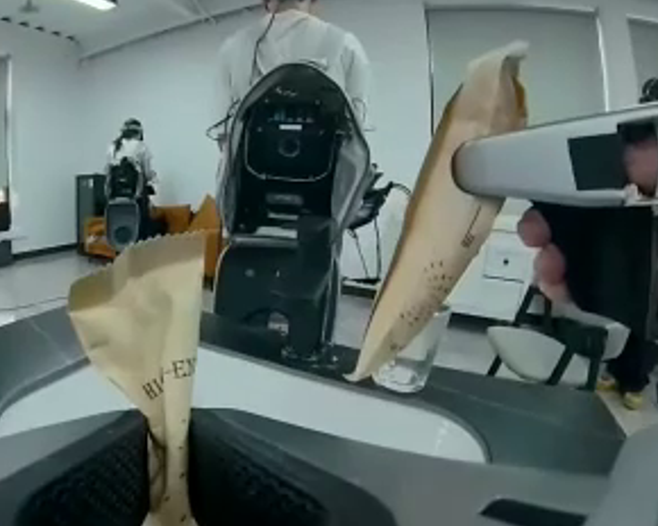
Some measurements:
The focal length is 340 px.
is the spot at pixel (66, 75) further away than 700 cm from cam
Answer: Nope
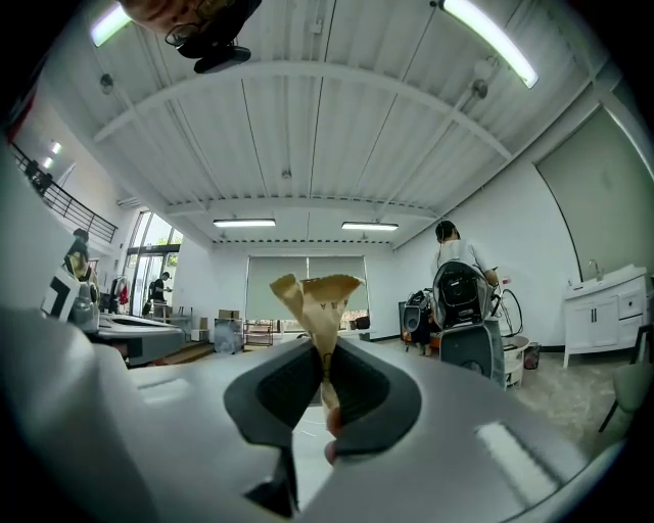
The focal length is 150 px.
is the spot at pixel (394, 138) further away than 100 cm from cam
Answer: Yep
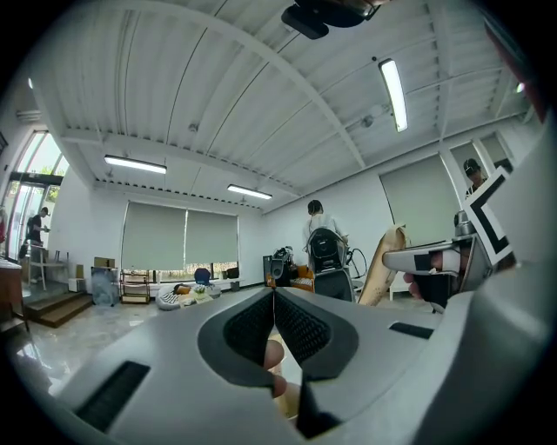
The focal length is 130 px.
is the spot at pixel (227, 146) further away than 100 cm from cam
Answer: Yep
